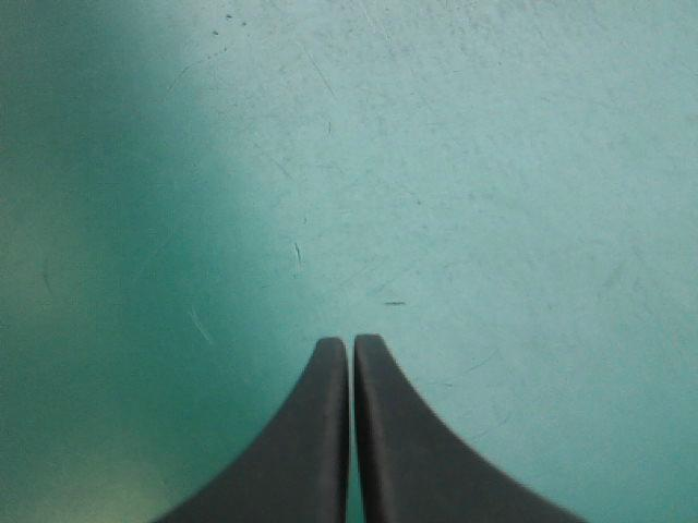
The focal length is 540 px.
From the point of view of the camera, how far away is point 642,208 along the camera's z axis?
0.842 ft

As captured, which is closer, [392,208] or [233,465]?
[233,465]

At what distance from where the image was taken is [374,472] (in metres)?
0.072

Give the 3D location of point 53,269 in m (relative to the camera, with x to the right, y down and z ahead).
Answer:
(-0.132, 0.016, 0.247)

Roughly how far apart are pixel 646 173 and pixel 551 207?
51 millimetres

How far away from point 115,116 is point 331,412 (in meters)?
0.239

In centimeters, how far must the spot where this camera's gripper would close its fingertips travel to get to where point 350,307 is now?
12.1

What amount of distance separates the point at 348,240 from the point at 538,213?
9.1 centimetres

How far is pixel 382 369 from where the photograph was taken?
0.099 m

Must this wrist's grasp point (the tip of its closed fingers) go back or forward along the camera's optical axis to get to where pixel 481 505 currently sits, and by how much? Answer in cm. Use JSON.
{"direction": "back", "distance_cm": 6.0}

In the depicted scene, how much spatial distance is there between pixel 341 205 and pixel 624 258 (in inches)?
5.18

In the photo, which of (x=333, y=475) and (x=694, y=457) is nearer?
(x=333, y=475)

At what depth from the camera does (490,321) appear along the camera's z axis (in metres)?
0.238

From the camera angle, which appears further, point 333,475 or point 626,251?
point 626,251

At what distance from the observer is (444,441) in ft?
0.249

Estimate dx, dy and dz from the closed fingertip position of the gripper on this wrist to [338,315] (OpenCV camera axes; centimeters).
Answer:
(-0.4, 0.4, 11.9)

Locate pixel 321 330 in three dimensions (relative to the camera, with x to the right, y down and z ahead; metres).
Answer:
(-0.010, 0.042, 0.237)

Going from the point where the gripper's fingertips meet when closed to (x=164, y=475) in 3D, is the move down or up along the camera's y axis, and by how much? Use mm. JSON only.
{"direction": "down", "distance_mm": 65}

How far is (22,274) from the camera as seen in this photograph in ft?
0.809

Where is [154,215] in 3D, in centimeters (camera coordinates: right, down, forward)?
(-9.0, -0.9, 25.7)

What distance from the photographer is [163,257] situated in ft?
0.817

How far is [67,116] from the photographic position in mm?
276

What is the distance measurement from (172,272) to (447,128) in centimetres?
15.1

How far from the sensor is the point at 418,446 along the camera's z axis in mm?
75

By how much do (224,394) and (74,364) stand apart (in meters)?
0.066
